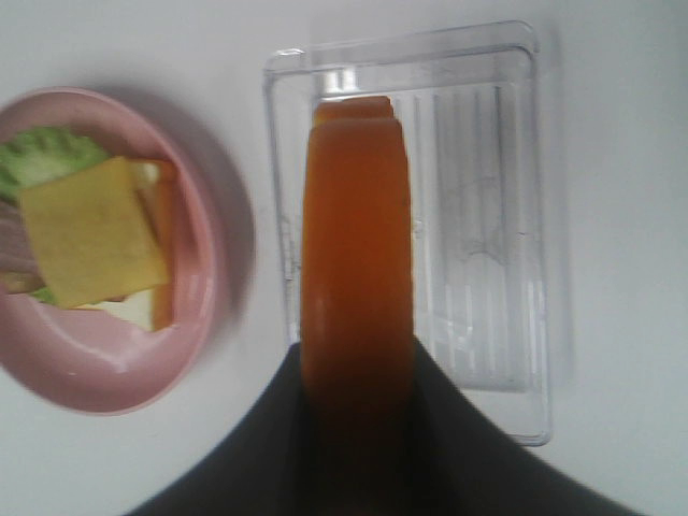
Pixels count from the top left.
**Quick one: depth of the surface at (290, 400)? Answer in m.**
About 0.091 meters

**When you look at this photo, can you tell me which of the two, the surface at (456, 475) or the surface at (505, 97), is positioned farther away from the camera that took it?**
The surface at (505, 97)

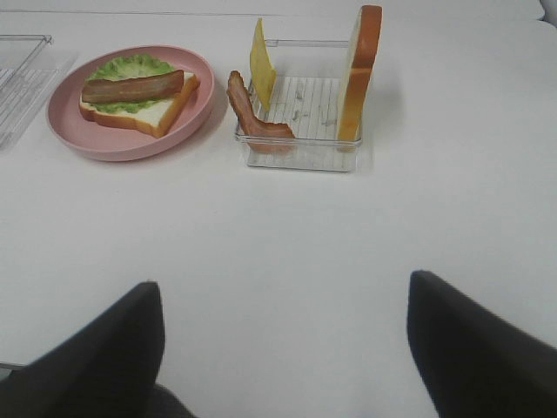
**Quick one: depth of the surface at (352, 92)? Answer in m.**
About 0.433 meters

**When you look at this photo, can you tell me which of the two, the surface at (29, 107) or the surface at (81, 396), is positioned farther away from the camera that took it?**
The surface at (29, 107)

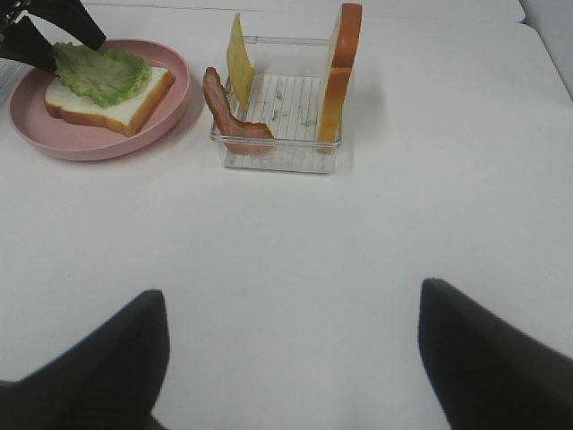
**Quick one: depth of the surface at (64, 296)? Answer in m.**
About 0.389 meters

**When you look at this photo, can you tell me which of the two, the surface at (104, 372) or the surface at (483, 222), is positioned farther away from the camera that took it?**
The surface at (483, 222)

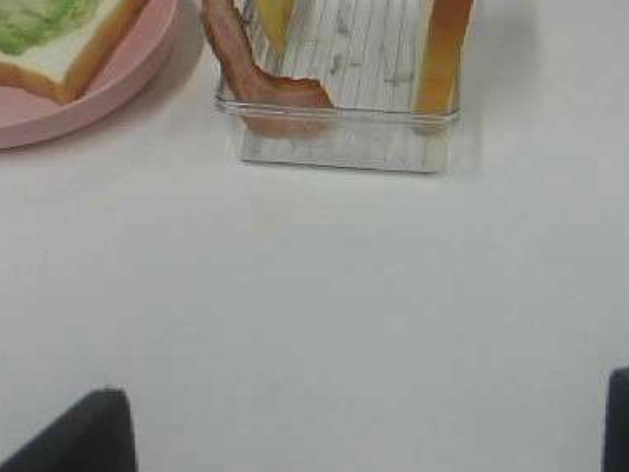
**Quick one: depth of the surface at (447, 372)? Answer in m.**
About 0.391 meters

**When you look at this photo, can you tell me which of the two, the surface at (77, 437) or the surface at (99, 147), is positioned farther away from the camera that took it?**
The surface at (99, 147)

